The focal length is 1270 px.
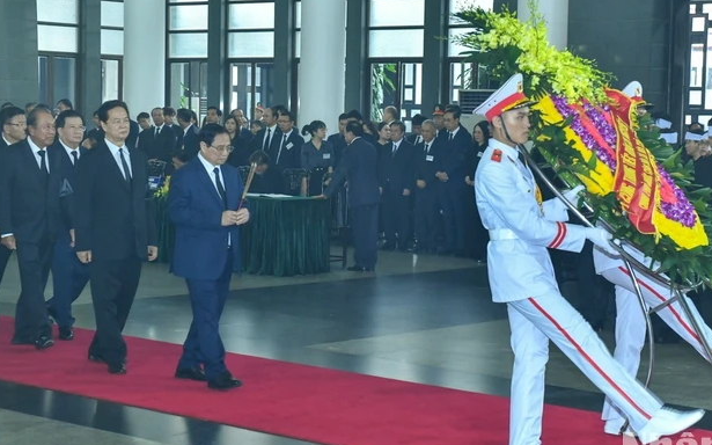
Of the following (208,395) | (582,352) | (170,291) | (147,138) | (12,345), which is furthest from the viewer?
(147,138)

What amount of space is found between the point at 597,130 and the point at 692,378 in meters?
3.11

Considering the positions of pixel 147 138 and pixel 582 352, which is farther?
pixel 147 138

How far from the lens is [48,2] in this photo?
2462 cm

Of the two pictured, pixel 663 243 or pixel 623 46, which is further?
pixel 623 46

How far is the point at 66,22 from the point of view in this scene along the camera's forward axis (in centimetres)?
2497

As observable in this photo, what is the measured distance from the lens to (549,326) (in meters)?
6.28

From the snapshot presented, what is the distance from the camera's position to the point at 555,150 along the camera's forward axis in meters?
6.64

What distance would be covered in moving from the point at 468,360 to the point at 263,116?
8.88 meters

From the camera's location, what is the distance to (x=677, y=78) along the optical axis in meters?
19.7

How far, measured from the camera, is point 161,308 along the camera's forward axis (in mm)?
11842

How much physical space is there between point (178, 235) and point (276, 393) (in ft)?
4.06

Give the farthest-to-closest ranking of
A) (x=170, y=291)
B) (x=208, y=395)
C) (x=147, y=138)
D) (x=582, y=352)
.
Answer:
(x=147, y=138)
(x=170, y=291)
(x=208, y=395)
(x=582, y=352)

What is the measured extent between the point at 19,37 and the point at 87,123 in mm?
2329

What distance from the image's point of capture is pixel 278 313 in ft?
38.4

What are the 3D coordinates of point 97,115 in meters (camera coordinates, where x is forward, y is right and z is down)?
(8.99, -1.83, -0.76)

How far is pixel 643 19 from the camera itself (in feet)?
64.3

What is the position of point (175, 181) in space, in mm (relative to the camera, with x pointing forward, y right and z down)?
(8399, -1194, -272)

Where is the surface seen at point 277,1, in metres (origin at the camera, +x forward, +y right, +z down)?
(24.04, -1.49, -4.18)

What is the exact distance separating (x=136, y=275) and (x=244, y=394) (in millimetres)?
1392

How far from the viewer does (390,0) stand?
2294 centimetres

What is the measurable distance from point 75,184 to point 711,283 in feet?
14.9

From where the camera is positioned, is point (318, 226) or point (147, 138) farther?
point (147, 138)
